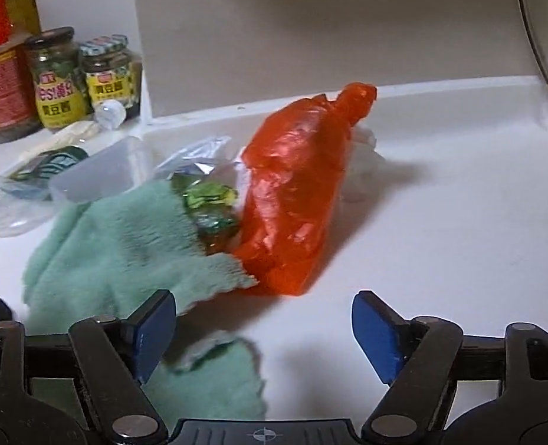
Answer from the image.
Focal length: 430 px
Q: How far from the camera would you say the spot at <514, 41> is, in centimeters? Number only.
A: 40.8
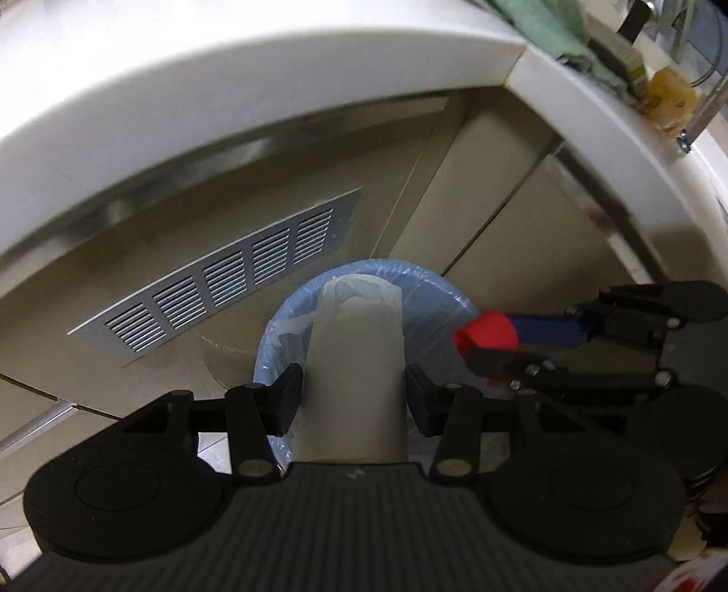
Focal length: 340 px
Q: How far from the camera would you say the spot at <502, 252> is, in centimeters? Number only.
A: 29.5
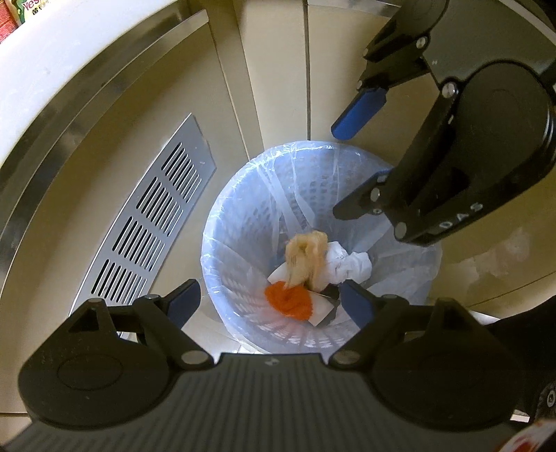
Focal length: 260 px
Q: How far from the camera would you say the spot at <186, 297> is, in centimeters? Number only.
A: 11.8
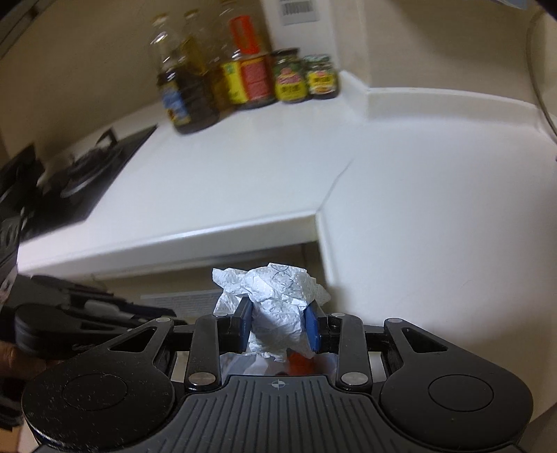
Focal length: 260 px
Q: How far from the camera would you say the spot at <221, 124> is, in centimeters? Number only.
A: 50.8
